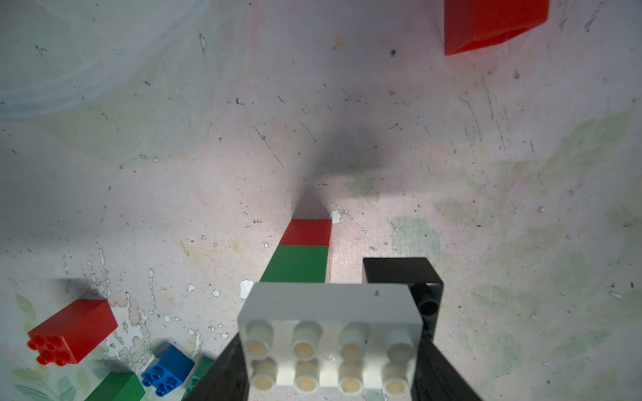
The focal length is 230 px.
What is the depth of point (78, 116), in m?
0.17
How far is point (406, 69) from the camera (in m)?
0.14
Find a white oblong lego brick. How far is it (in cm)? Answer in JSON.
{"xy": [400, 347], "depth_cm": 6.9}
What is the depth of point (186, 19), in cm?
14.1
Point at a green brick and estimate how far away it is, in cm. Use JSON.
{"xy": [297, 263], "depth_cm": 12.4}
